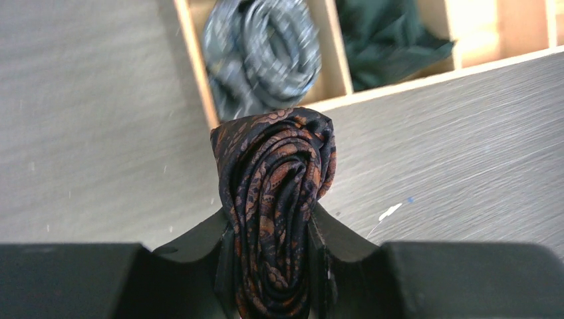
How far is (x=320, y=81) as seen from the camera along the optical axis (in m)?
0.238

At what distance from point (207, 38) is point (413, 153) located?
23.7 cm

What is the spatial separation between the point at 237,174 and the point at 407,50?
0.621 feet

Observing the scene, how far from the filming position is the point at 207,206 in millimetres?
269

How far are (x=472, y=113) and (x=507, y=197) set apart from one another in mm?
116

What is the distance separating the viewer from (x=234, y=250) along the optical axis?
8.8 centimetres

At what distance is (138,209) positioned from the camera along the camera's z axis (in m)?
0.255

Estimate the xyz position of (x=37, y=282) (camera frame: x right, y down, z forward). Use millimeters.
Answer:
(-26, 13, 31)

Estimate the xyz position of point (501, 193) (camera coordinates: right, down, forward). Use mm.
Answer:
(270, 36, 344)

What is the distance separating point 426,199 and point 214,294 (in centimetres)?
31.7

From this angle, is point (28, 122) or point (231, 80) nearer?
point (231, 80)

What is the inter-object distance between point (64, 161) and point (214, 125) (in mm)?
137

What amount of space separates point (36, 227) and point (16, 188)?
0.036 metres

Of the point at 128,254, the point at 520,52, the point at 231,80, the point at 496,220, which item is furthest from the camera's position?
the point at 496,220

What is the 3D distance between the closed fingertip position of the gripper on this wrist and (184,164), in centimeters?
13.9

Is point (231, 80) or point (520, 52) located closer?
point (231, 80)

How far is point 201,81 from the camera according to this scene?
21.0cm

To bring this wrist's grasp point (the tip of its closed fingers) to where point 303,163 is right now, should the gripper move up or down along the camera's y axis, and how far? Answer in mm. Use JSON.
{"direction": "up", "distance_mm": 18}

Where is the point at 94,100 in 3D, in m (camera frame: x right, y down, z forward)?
(-0.154, -0.053, 0.239)

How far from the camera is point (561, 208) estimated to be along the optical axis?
0.368m

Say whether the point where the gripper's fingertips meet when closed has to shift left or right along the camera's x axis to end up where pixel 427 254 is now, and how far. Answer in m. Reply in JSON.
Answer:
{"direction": "right", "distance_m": 0.020}

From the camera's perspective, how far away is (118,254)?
0.109 feet

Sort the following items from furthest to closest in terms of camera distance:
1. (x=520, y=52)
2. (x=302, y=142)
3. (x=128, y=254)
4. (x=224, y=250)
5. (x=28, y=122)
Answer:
(x=520, y=52)
(x=28, y=122)
(x=302, y=142)
(x=224, y=250)
(x=128, y=254)

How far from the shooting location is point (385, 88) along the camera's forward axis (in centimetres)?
24.1

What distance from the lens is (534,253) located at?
34 mm

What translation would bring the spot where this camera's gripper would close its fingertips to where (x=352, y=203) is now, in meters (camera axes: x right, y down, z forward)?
(0.080, 0.024, 0.152)

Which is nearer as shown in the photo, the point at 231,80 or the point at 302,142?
the point at 302,142
